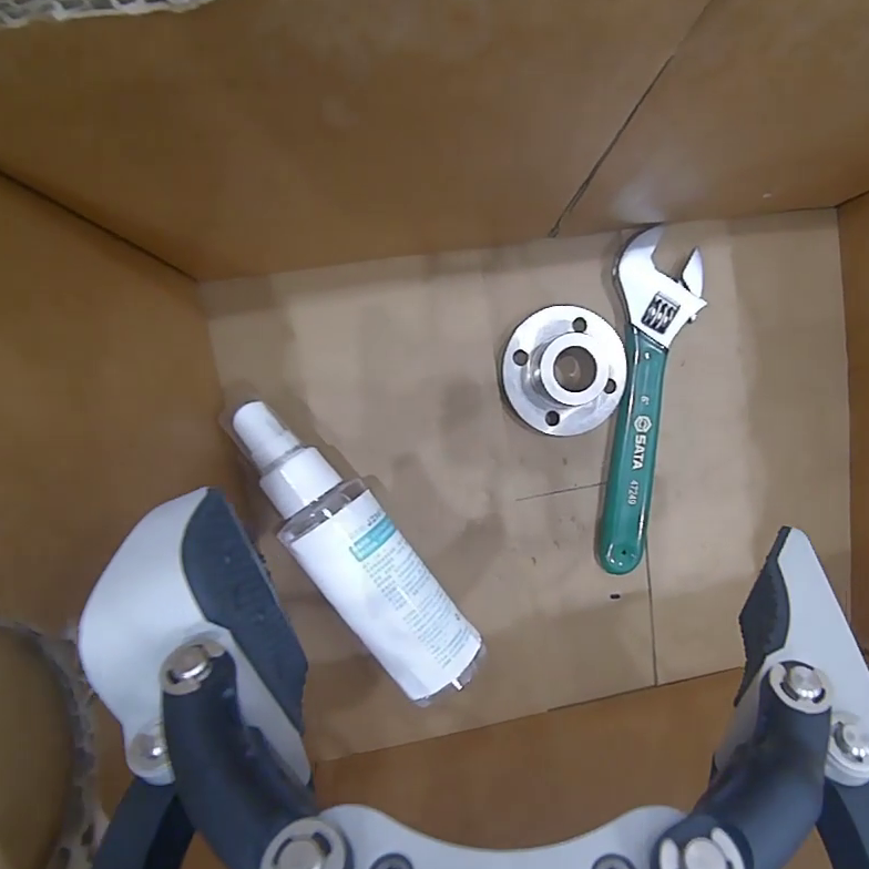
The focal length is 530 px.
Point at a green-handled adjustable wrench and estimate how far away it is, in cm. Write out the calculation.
Pixel: (663, 305)
Edge pixels: (642, 557), (661, 271)
Size in pixels = sqrt((661 - 642)^2 + (557 - 271)^2) = 287 px
Physical size: about 12.9 cm
Depth = focal length * physical size / size in pixels = 530 * 12.9 / 287 = 23.8 cm
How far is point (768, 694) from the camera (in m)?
0.083
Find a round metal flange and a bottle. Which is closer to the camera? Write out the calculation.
Round metal flange: at (564, 361), depth: about 23.3 cm
Bottle: at (337, 532), depth: about 18.3 cm
Compare the depths: 18.3 < 23.3
Closer to the camera: bottle
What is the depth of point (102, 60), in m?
0.086
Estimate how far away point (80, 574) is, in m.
0.122
